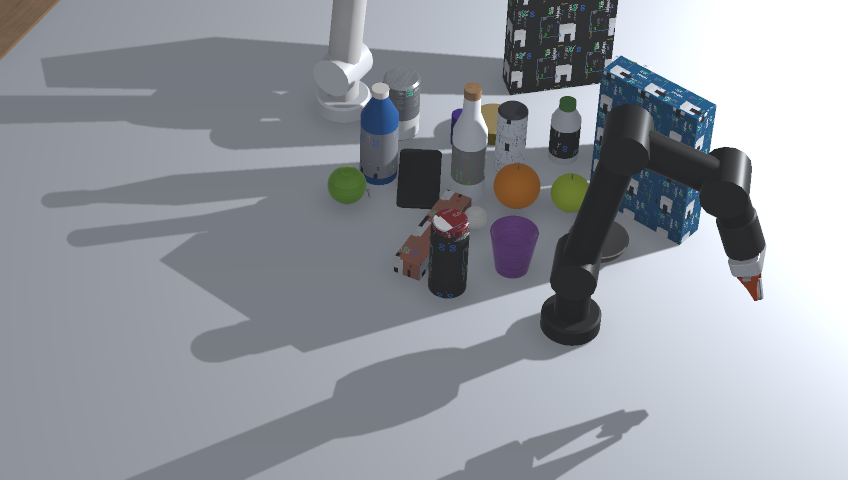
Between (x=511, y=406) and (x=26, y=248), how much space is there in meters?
0.88

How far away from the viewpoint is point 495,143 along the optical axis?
411.1 cm

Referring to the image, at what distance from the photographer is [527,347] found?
12.282 ft

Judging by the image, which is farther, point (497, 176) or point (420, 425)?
point (497, 176)

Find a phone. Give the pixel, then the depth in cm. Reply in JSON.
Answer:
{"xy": [419, 178], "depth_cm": 403.4}

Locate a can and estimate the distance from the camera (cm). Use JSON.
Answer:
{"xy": [510, 134], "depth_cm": 399.1}

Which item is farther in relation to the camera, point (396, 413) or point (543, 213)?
point (543, 213)

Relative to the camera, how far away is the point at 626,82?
3.82 m

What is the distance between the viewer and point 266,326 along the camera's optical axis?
376.0 centimetres

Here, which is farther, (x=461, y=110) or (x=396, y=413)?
(x=461, y=110)

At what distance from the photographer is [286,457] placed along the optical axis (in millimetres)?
3549

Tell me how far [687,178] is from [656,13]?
39.36 inches

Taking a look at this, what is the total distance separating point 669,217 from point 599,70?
43.2 centimetres

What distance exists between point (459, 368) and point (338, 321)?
0.729 feet

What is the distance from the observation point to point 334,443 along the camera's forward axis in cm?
357.4

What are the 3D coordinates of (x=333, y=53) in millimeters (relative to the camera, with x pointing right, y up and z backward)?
(-160, 330, -4075)

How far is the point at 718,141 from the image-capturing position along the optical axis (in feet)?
13.61

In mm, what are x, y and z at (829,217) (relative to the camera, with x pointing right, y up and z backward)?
(706, 39, -4005)

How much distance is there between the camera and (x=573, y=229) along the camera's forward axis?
3.63m
